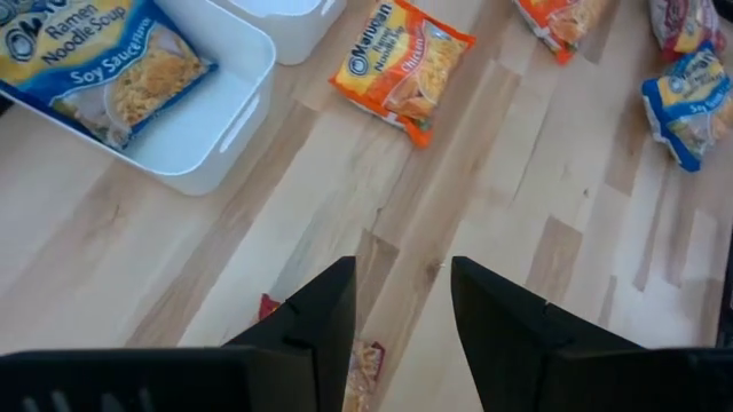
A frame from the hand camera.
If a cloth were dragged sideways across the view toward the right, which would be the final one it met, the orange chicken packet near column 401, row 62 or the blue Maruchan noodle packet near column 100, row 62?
the orange chicken packet
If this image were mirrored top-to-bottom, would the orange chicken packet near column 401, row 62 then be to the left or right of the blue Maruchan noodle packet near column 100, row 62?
right
